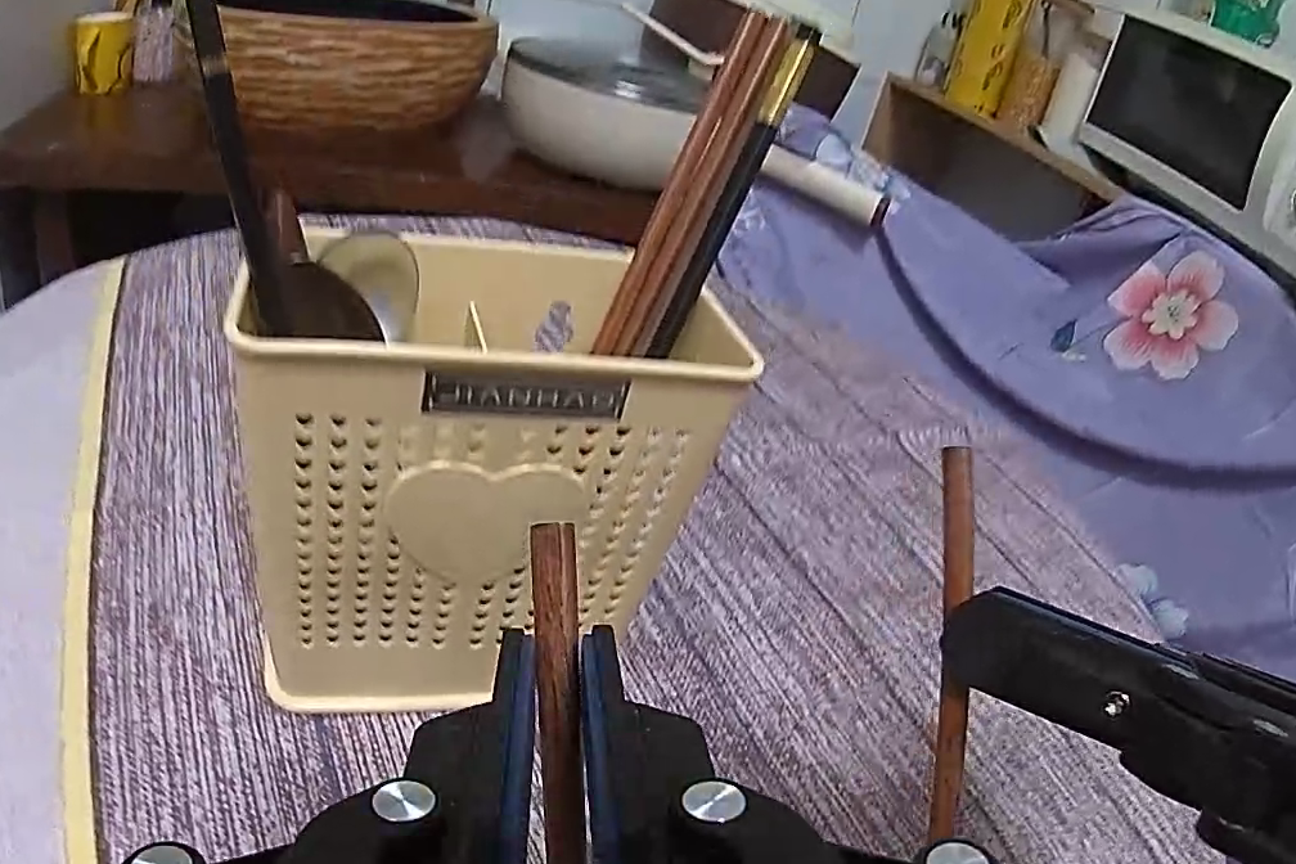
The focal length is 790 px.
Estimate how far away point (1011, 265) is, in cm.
80.6
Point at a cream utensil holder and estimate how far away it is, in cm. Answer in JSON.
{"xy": [403, 471], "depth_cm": 20.6}
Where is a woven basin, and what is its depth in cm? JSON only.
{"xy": [323, 64], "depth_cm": 69.1}
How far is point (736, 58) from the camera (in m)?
0.245
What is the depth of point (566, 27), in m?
1.093
